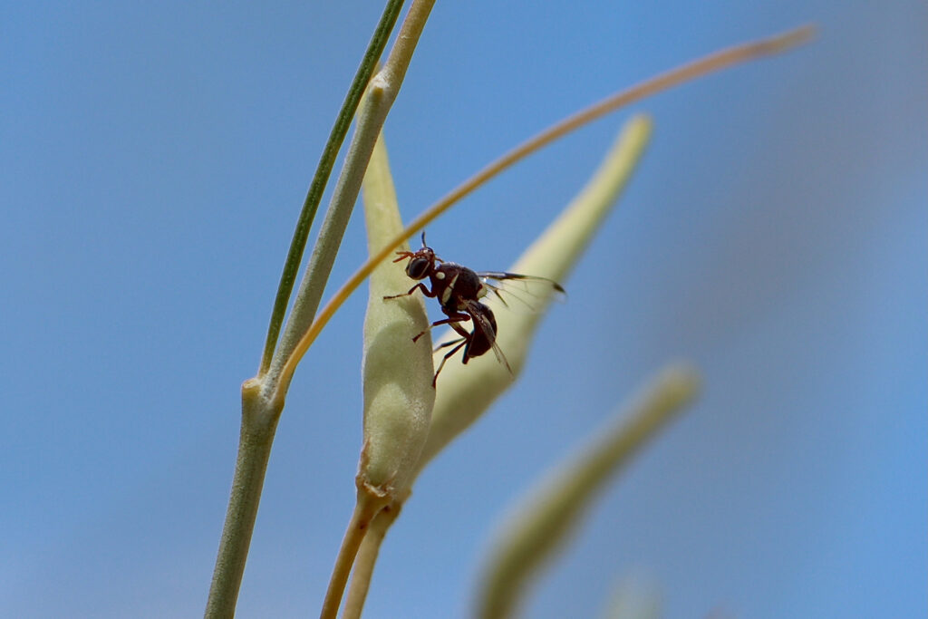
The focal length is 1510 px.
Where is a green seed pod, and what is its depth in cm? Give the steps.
Pixel: (391, 350)
Edge pixels: (380, 139), (396, 492)
Size in the image = sqrt((396 - 380)^2 + (492 - 139)^2) = 353 px
Physical size ≈ 1.8 cm
Distance from the camera = focal length * physical size / size in the image = 1510 * 1.8 / 353 = 7.7 cm
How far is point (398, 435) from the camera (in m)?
0.076
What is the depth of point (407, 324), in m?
0.078
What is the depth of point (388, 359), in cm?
7.7
